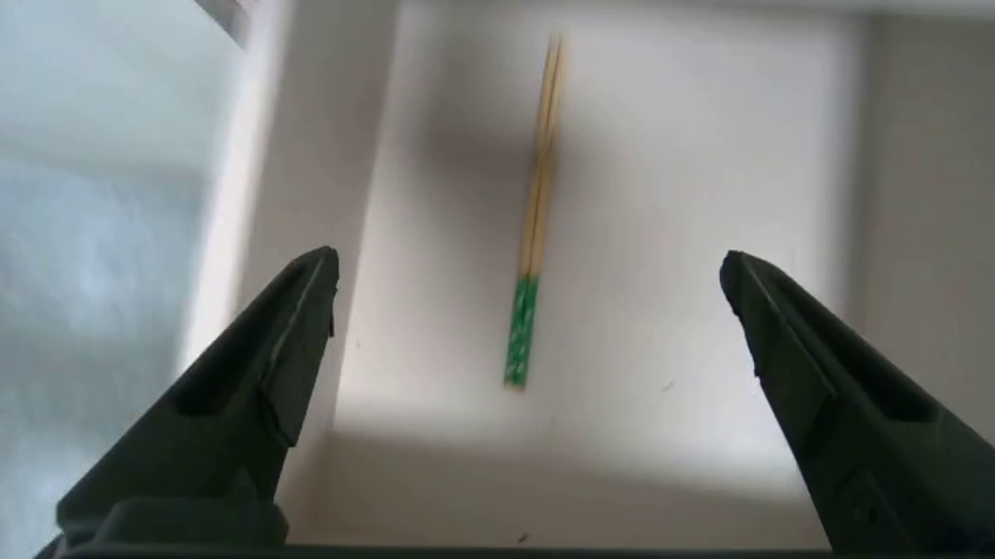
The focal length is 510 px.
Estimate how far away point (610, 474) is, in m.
0.318
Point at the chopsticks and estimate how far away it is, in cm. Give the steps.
Position in the image: (530, 233)
Edge pixels: (513, 387), (560, 36)
Apparent size = sqrt((560 - 513)^2 + (387 - 36)^2) = 354 px
Real size ≈ 23.6 cm
Depth = focal length * real size / apparent size = 510 * 23.6 / 354 = 34.0 cm
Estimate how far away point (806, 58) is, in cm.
33.2
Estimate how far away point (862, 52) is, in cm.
33.1
